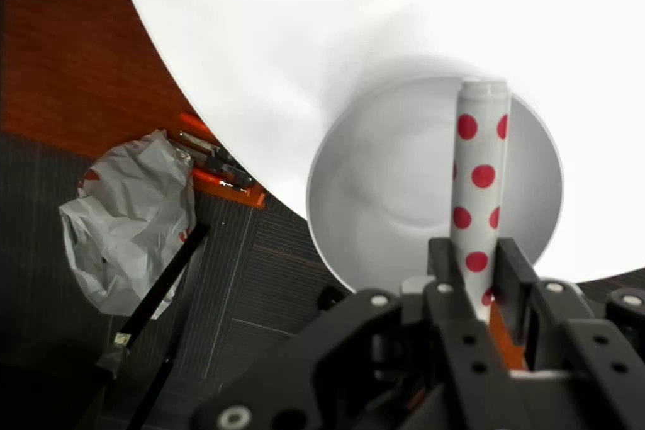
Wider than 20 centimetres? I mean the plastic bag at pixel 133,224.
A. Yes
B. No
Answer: A. Yes
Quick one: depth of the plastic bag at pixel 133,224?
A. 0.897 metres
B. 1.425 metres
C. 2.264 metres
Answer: A. 0.897 metres
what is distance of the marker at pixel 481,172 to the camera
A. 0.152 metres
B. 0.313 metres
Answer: A. 0.152 metres
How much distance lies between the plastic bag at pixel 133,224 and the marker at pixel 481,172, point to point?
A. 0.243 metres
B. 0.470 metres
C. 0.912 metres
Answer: C. 0.912 metres
